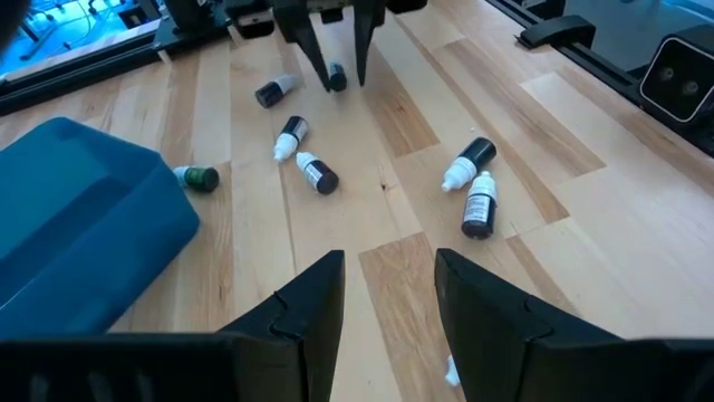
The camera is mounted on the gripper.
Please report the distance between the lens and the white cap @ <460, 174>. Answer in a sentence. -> It's roughly 244 millimeters from the lens.
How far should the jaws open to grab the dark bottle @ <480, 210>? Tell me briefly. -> 18 millimeters wide.
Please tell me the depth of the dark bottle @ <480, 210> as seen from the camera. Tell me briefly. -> Around 218 millimeters.
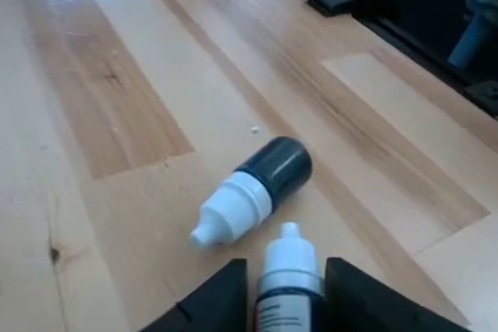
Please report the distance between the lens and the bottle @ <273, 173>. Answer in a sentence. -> It's roughly 118 millimeters from the lens.
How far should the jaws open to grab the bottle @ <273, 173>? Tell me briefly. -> 16 millimeters wide.
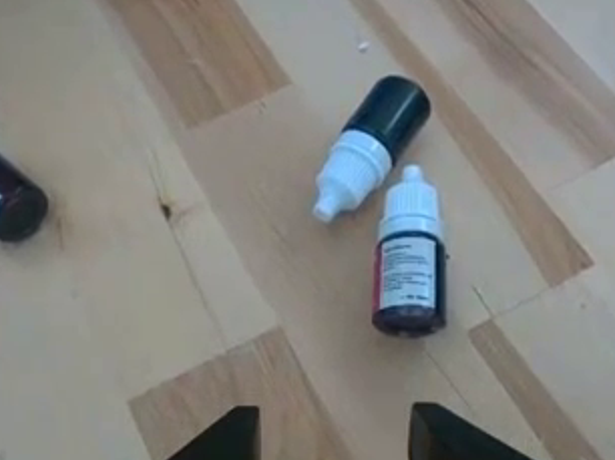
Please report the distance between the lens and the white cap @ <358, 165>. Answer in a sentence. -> It's roughly 181 millimeters from the lens.
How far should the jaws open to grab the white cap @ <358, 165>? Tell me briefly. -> 15 millimeters wide.
